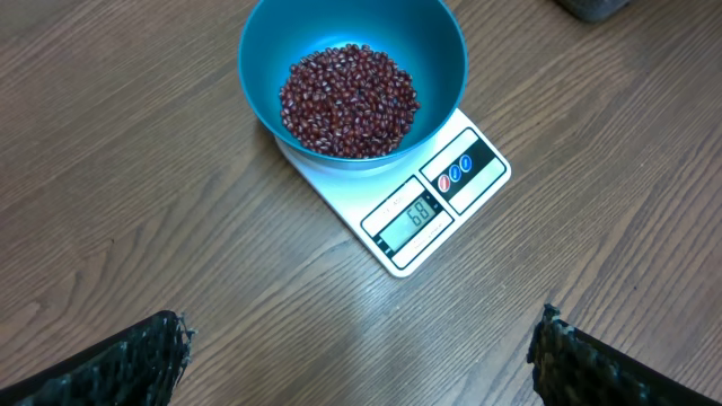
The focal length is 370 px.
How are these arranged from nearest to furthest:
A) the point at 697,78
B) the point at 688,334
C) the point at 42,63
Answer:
the point at 688,334
the point at 42,63
the point at 697,78

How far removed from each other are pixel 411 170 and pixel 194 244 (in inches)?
8.07

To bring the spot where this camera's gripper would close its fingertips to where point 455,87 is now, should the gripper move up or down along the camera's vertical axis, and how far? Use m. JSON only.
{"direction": "up", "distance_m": 0.121}

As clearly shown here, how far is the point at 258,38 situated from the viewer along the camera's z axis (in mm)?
279

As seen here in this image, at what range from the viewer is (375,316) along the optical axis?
318mm

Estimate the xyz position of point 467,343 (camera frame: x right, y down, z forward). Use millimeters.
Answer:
(91, 120, 315)

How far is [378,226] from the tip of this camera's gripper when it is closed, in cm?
22.4

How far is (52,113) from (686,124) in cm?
64.3

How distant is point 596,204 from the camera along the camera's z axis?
1.156 ft

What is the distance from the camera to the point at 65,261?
1.046 ft

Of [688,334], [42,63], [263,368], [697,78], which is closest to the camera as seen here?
[263,368]

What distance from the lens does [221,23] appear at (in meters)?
0.388

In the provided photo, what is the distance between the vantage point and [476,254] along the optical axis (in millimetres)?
335

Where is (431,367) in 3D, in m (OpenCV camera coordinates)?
(0.058, 0.138, 0.309)

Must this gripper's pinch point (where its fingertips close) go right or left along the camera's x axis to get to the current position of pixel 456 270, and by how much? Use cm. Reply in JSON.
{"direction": "right", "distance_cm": 8.6}

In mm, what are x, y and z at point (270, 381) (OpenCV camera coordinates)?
(-76, 146, 301)

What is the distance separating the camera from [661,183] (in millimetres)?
361

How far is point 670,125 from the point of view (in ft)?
1.240

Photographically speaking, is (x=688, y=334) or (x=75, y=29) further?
(x=75, y=29)

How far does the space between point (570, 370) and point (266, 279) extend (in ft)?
0.905

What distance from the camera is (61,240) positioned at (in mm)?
323

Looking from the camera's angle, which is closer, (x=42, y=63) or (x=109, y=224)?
(x=109, y=224)

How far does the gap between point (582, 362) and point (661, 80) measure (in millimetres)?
453

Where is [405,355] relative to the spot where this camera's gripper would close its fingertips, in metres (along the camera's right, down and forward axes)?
(0.038, 0.095, 0.215)

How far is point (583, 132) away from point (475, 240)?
166 millimetres

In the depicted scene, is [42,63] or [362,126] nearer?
[362,126]

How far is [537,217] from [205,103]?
0.342 m
